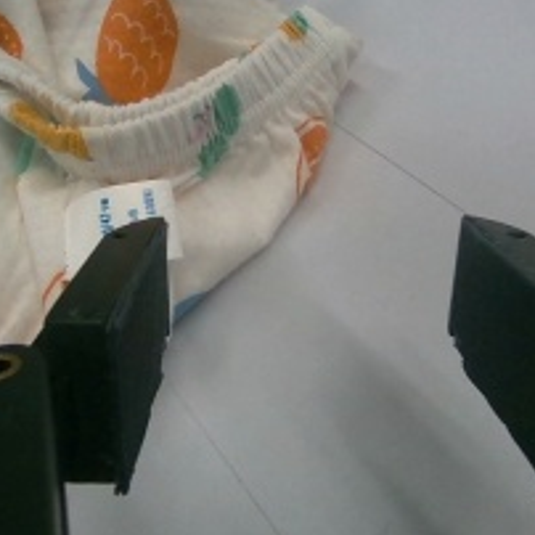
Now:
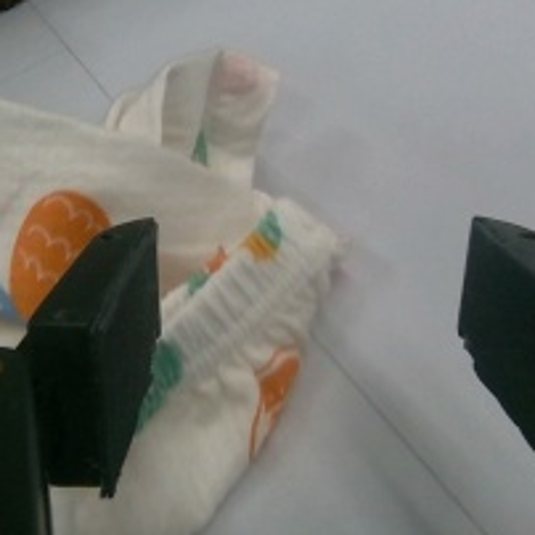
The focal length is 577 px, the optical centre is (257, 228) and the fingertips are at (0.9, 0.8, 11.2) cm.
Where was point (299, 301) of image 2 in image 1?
[325, 79]
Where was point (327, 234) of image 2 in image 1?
[343, 32]
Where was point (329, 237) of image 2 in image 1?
[345, 34]
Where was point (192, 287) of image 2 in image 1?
[242, 56]
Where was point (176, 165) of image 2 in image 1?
out of view
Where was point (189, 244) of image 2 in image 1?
[235, 37]
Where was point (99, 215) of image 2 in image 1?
[165, 5]
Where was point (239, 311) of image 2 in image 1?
[280, 77]
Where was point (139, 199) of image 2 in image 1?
out of view
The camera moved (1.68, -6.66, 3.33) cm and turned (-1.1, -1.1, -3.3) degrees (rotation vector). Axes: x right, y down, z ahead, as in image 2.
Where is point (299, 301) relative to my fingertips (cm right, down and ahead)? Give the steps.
Match in image 1: (325, 79)
Lens distortion: small
With the camera's turn undone = (325, 79) rotated by (1.1, 1.1, 3.3) degrees = (345, 71)
Parallax in y = 71 - 301 = -230 px
Pixels from centre = 71 - 228 = -157 px
Depth = (focal length * move down - pixels from centre * move ahead) / parallax = (577 * (-6.66) - (-157) * 3.33) / (-230) = (-3842.82 - (-522.81)) / (-230) = -3320.01 / (-230) = 14.4 cm
Right of the camera = (x - centre x) * depth / focal length = (299 - 257) * 14.4 / 577 = 1.0 cm
Down from the camera = (y - centre y) * depth / focal length = (301 - 228) * 14.4 / 577 = 1.8 cm
Offset = (right, down, depth) - fingertips = (1.0, 1.8, 14.4) - (0.9, 0.8, 11.2) = (0.1, 1.0, 3.2) cm
Is that point where the fingertips would close? no
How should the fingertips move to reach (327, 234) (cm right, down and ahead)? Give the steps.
Match in image 1: (343, 32)
Lens distortion: small
With the camera's turn undone = (343, 32) rotated by (1.1, 1.1, 3.3) degrees = (367, 25)
Parallax in y = 25 - 234 = -209 px
Pixels from centre = 25 - 228 = -203 px
Depth = (focal length * move down - pixels from centre * move ahead) / parallax = (577 * (-6.66) - (-203) * 3.33) / (-209) = (-3842.82 - (-675.99)) / (-209) = -3166.83 / (-209) = 15.2 cm
Right of the camera = (x - centre x) * depth / focal length = (327 - 257) * 15.2 / 577 = 1.8 cm
Down from the camera = (y - centre y) * depth / focal length = (234 - 228) * 15.2 / 577 = 0.2 cm
Offset = (right, down, depth) - fingertips = (1.8, 0.2, 15.2) - (0.9, 0.8, 11.2) = (0.9, -0.6, 4.0) cm
Is that point where the fingertips would close? no
